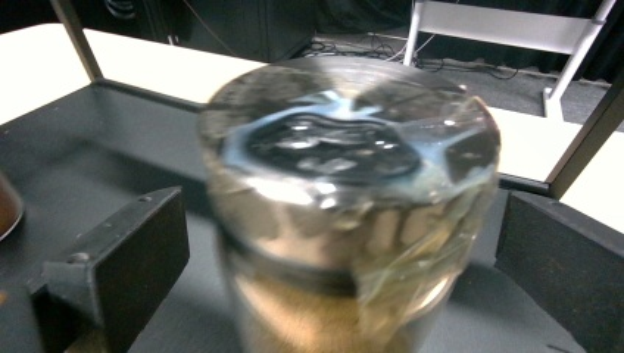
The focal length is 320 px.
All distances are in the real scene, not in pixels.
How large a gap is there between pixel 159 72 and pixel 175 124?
14.6 cm

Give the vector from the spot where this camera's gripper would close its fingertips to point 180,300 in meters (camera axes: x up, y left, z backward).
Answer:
(-0.054, 0.072, -0.042)

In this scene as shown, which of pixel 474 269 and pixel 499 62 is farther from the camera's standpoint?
pixel 499 62

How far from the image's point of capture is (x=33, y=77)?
0.358m

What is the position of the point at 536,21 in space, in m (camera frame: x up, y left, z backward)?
(0.681, -0.988, -1.394)

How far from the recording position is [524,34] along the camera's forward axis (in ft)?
4.712

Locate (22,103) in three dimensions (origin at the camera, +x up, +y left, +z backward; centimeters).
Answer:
(7.1, 28.2, -31.0)

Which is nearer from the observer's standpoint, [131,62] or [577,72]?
[131,62]

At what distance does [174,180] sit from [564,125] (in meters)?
0.345

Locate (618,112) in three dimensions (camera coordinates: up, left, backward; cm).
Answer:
(3.2, -15.4, -16.0)

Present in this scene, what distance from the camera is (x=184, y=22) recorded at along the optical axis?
1.625 meters

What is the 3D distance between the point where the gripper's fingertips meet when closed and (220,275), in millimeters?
88

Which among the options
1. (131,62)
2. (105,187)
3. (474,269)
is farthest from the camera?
(131,62)

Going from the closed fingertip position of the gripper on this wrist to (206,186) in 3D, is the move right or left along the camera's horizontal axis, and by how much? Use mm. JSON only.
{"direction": "left", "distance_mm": 77}

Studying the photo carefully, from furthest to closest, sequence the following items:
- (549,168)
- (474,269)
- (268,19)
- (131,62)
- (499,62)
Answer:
(499,62) → (268,19) → (131,62) → (549,168) → (474,269)

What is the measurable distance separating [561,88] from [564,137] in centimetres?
165.4

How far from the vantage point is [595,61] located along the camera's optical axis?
169.5 cm

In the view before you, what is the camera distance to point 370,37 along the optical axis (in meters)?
2.055

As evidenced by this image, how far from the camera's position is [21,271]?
0.525 feet

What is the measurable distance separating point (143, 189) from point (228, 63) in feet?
0.786

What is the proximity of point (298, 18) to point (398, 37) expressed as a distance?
641 mm

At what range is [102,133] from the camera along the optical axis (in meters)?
0.252

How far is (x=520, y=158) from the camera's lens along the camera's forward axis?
0.851 feet

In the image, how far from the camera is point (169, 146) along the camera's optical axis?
0.789 ft

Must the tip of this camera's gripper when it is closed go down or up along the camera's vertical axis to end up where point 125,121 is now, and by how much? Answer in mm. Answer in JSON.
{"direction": "up", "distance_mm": 53}

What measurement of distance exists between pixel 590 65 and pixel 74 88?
2.287m
